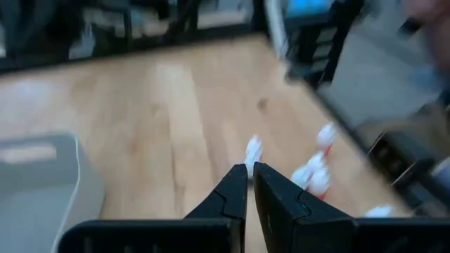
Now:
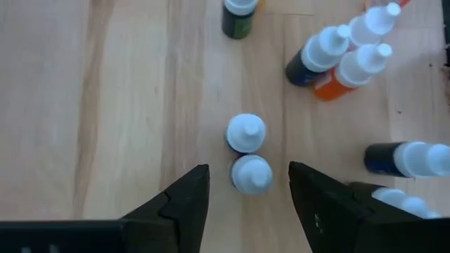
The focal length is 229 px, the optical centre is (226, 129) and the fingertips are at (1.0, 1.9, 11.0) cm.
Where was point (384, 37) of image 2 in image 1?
[322, 168]
